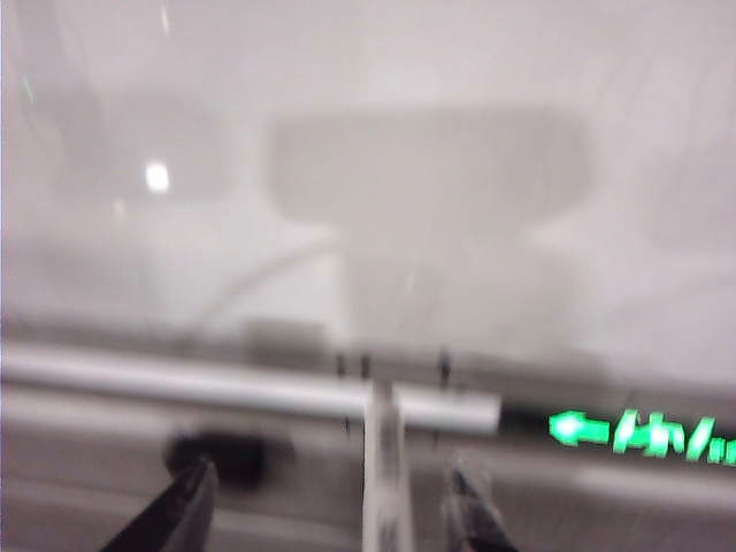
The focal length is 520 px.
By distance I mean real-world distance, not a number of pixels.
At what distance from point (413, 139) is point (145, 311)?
0.411 ft

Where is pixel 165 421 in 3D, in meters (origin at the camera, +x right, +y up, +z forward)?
(-0.086, -0.061, 0.216)

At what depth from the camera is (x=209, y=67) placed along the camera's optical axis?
0.134m

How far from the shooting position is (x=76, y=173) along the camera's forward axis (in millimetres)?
161

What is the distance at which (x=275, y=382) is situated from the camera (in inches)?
8.22

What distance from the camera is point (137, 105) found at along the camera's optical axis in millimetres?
143

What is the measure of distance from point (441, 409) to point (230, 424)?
0.084 metres

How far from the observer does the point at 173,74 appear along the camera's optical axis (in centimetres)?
13.6

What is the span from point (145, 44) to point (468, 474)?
0.175 meters

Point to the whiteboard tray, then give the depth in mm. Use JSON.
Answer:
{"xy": [174, 385], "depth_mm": 215}

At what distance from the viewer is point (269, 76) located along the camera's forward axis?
0.133m

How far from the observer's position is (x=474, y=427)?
20.7cm

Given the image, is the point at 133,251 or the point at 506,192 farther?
the point at 133,251

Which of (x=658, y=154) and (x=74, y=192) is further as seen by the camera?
(x=74, y=192)

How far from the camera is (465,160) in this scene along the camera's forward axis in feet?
0.468

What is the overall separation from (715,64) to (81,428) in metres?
0.249

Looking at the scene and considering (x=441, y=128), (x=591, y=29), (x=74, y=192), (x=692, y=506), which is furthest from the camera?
(x=692, y=506)

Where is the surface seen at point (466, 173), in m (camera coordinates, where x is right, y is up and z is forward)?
(0.025, 0.028, 0.145)
